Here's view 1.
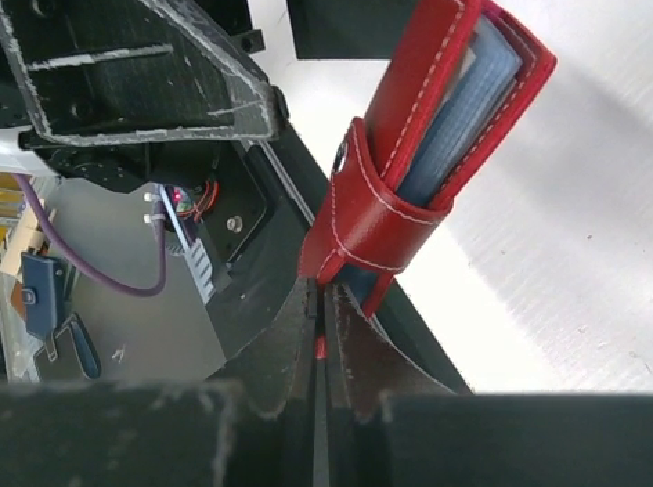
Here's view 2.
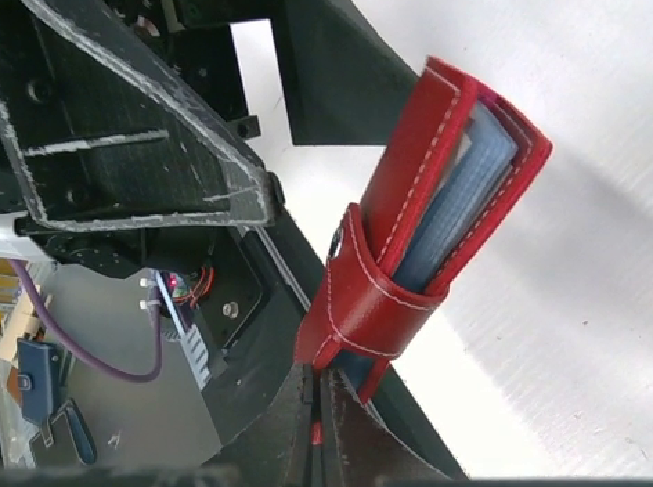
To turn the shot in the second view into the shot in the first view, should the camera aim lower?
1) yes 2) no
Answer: 1) yes
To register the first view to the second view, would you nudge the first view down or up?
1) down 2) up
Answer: 1) down
